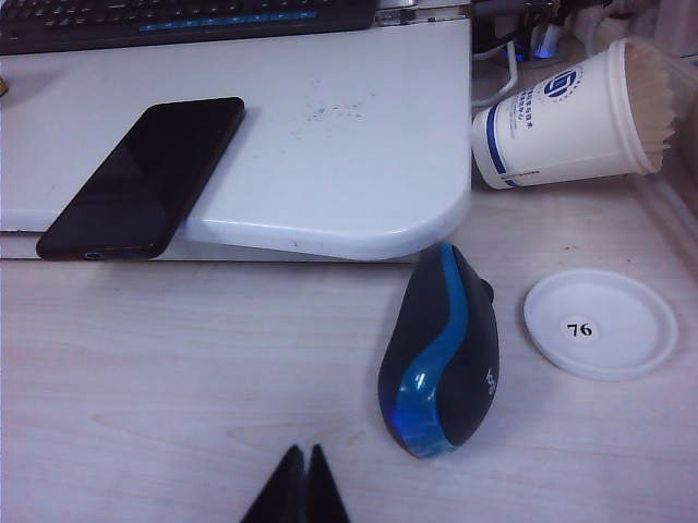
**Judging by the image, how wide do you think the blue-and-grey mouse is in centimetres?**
Roughly 4.6 cm.

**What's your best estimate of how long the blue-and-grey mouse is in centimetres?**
Roughly 8.3 cm.

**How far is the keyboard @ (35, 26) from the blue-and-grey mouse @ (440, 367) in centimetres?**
Roughly 57.7 cm.

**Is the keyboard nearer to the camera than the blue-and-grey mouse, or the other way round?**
The blue-and-grey mouse.

